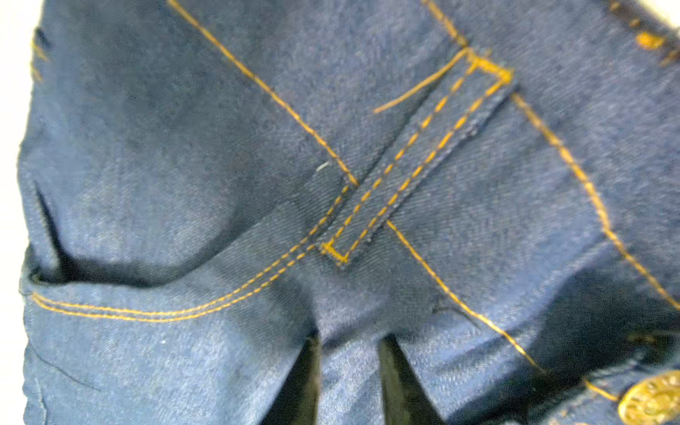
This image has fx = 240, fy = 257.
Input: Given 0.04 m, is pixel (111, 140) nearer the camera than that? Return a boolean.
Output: False
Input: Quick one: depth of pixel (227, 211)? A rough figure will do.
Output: 0.08 m
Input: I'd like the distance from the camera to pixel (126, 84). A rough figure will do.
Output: 0.07 m
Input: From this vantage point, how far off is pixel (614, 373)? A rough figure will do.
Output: 0.07 m
